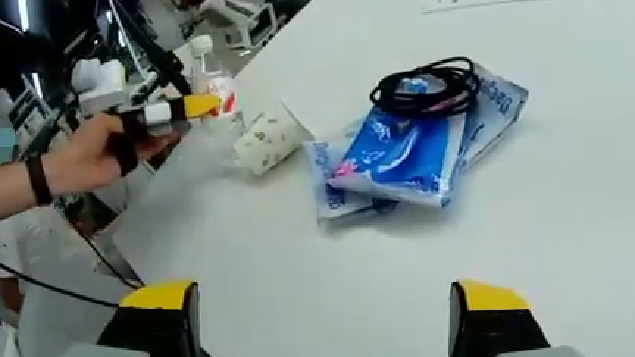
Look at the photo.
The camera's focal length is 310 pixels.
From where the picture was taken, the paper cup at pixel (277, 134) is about 34.0cm away.
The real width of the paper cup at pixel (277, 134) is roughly 5.6cm.
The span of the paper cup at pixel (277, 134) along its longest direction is 8.2cm.
